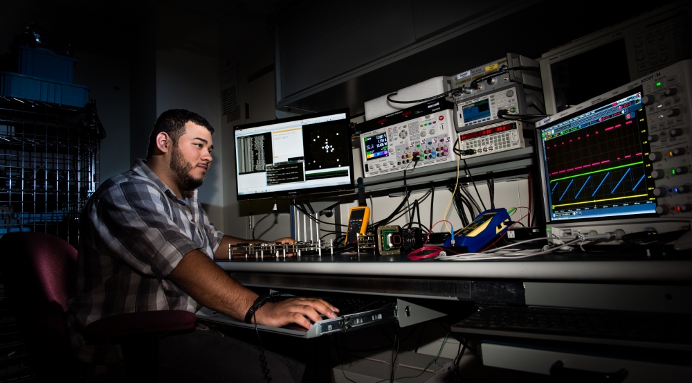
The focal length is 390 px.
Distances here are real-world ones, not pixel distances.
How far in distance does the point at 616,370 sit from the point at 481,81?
1.05m

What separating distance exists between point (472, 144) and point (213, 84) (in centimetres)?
226

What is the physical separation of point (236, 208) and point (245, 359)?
168cm

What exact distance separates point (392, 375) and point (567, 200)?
2.71 ft

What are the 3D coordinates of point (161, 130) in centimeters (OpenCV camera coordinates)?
(-73, -24, 155)

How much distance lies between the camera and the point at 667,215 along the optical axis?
838 mm

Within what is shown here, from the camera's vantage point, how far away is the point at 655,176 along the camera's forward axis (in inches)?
33.6

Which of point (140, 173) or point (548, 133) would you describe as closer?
point (548, 133)

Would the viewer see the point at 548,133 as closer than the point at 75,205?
Yes

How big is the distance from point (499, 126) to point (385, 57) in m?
0.50

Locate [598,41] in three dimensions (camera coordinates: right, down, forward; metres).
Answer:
(0.73, -0.44, 1.13)

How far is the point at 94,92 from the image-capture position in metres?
2.99

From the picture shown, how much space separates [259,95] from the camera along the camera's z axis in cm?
259

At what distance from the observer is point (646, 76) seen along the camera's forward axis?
88 cm

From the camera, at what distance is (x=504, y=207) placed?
4.91ft

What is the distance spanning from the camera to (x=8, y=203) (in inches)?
80.7

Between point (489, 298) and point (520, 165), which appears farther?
point (520, 165)

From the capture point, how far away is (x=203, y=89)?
293 centimetres

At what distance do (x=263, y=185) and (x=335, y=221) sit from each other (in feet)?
1.35

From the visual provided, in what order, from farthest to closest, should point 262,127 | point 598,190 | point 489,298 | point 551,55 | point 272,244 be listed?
1. point 262,127
2. point 272,244
3. point 551,55
4. point 598,190
5. point 489,298

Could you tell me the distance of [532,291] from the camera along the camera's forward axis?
739mm

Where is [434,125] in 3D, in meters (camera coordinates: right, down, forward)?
(0.34, -0.25, 1.49)

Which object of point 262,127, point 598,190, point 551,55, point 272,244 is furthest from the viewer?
point 262,127
